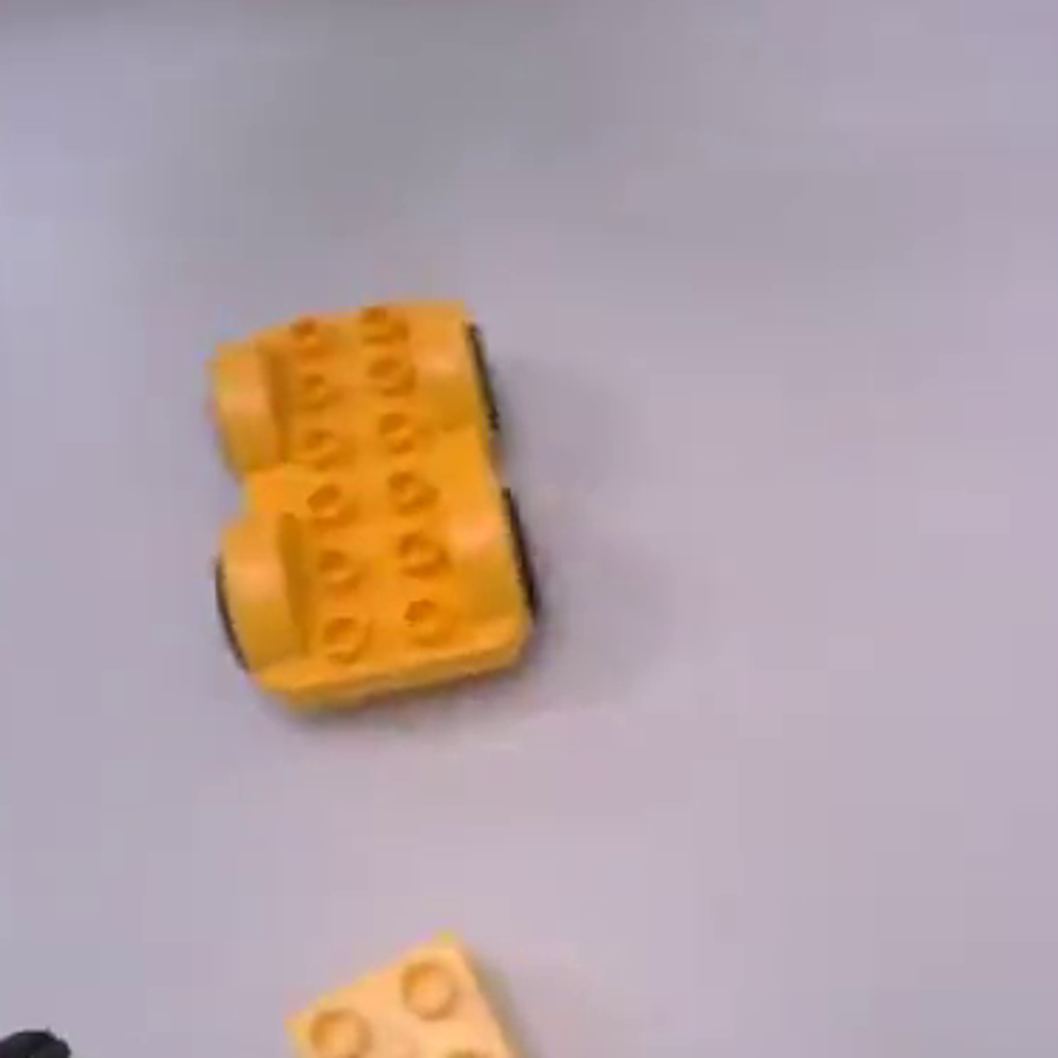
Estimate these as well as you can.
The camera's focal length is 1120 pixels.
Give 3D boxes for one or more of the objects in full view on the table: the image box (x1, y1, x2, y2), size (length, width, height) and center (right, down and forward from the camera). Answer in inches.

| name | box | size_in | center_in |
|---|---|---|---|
| yellow toy brick | [210, 304, 533, 706] | [3.6, 2.3, 1.3] | [-1.3, -0.2, 9.6] |

